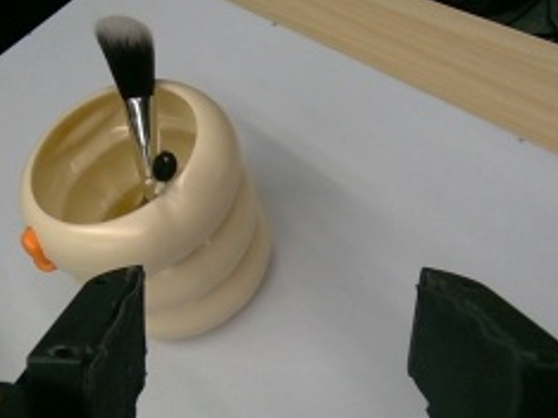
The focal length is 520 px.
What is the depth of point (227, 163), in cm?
21.5
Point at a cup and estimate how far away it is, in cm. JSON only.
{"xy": [196, 235], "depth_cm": 20.9}
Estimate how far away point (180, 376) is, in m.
0.271
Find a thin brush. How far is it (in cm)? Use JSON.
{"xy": [122, 32], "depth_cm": 22.0}
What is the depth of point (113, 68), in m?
0.226
